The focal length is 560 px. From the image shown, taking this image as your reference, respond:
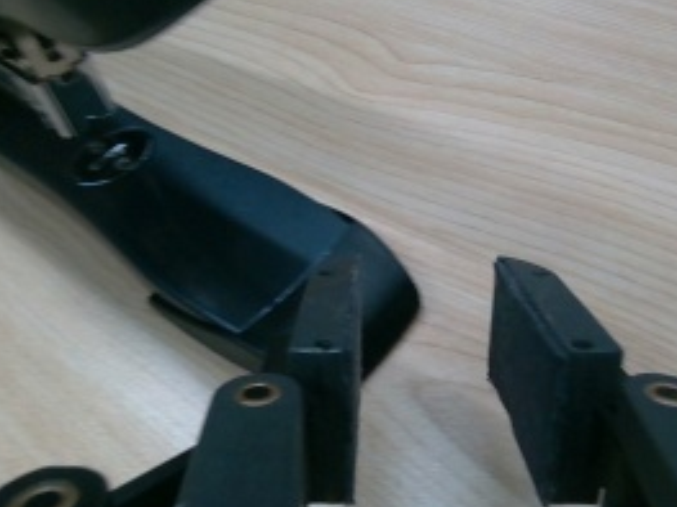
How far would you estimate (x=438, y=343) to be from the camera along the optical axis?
14.0 cm

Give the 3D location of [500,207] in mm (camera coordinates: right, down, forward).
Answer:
(50, -14, 167)

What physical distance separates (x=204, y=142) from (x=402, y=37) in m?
0.096

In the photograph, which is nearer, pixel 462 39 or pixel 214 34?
pixel 462 39

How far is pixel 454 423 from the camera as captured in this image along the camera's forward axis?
12.6cm

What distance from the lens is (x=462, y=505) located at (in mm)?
114

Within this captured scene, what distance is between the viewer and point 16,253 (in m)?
0.183

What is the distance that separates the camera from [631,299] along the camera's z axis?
14.0 centimetres

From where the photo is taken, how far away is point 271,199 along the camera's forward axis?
0.527ft

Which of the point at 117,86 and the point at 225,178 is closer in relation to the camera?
the point at 225,178

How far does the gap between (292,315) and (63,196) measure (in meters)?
0.092

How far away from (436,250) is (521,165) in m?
0.045

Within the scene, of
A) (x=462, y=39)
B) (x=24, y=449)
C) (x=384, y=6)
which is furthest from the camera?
(x=384, y=6)

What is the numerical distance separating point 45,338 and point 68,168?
5.4 centimetres

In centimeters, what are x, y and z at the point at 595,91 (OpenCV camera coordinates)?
(9.4, -5.9, 19.8)

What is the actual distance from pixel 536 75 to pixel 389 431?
0.149m

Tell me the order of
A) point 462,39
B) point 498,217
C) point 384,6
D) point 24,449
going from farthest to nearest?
point 384,6
point 462,39
point 498,217
point 24,449

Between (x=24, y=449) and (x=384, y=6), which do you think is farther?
(x=384, y=6)

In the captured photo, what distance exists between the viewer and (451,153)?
186mm

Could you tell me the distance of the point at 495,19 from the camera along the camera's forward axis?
0.238 metres

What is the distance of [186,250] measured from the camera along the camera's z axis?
154 mm

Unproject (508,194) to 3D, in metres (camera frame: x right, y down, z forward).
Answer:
(0.053, -0.018, 0.171)

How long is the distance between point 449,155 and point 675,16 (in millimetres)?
127
